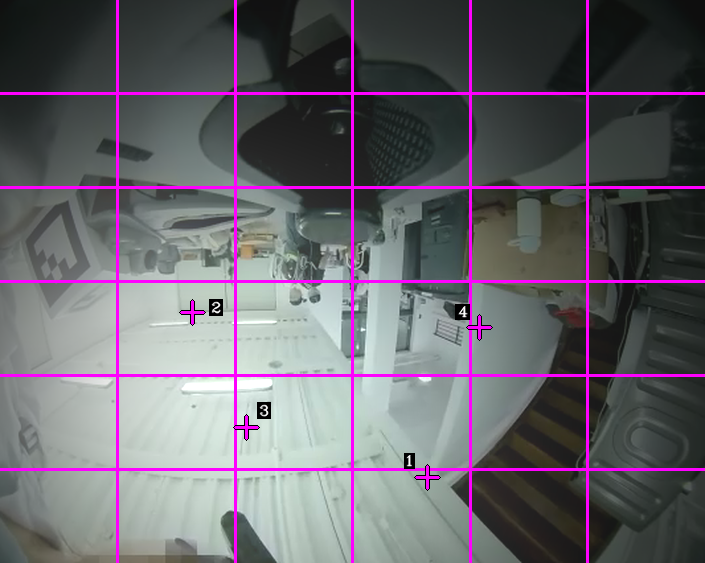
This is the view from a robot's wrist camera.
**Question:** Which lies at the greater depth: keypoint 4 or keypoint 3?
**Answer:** keypoint 3

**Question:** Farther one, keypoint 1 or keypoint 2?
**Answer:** keypoint 2

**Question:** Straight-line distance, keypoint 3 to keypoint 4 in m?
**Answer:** 2.49

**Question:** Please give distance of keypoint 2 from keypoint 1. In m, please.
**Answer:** 5.90

